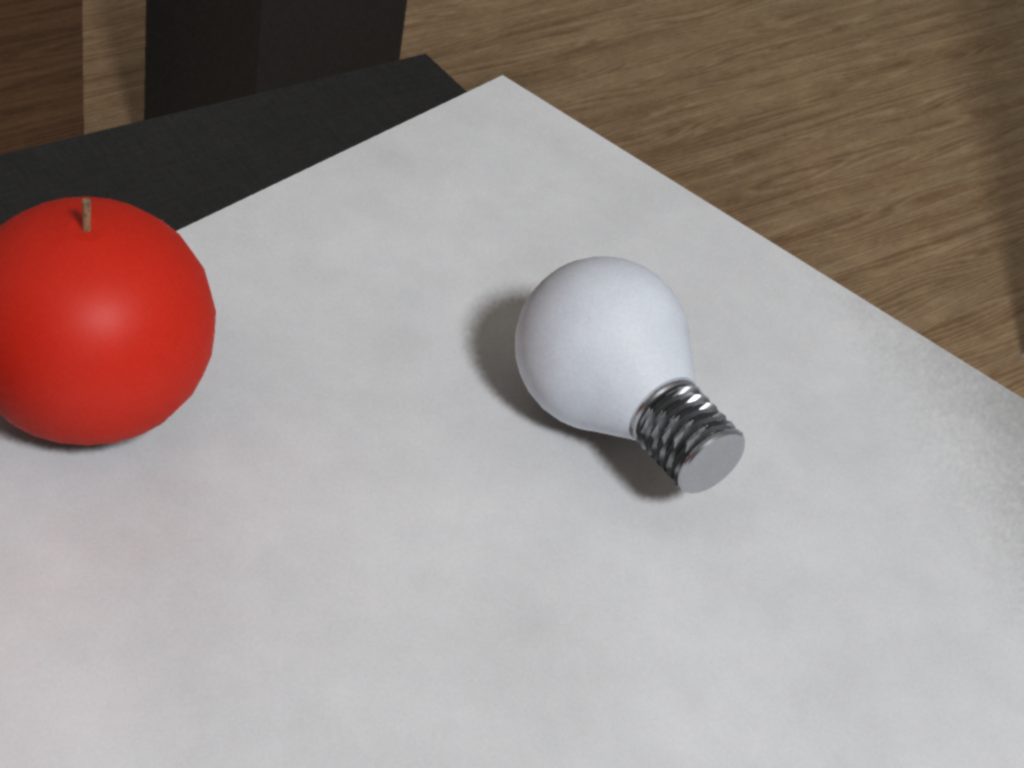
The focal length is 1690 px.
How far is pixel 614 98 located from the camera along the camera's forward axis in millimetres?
2452

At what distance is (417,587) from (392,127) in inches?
9.38

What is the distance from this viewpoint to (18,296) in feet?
1.543

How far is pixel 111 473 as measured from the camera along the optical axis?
1.670 ft

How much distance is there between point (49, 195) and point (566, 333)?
20.7 centimetres

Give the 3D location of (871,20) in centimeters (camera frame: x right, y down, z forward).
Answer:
(58.4, -59.1, 274.9)

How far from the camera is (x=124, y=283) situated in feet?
1.559

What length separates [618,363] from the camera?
1.697 feet

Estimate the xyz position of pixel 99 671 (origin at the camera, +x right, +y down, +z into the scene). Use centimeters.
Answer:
(-11.1, 7.7, 45.6)

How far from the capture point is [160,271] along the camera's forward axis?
0.483 m

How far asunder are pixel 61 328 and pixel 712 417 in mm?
192

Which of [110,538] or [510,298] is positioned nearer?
[110,538]

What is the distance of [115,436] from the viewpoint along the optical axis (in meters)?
0.494

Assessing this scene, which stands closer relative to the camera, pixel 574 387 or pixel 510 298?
pixel 574 387

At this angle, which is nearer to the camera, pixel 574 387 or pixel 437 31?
pixel 574 387

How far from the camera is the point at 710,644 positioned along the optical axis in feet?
1.631

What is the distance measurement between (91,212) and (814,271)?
281 millimetres
